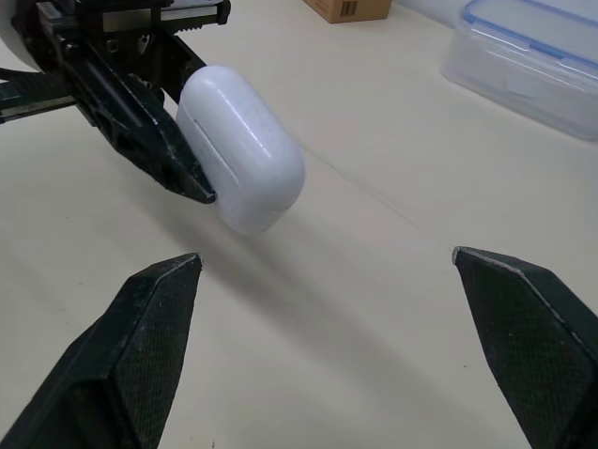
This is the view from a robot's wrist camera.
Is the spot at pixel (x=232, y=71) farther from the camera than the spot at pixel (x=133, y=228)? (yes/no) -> no
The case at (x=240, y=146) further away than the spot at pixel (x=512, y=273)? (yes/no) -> yes
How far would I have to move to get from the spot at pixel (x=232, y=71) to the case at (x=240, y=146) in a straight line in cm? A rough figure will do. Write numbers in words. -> three centimetres
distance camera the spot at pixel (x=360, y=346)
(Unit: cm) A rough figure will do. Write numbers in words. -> twenty-three centimetres
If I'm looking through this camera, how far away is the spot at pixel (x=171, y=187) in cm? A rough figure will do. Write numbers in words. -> fourteen centimetres
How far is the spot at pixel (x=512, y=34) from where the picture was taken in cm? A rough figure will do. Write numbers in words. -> forty-two centimetres
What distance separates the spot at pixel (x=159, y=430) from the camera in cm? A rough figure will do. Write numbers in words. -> seven centimetres
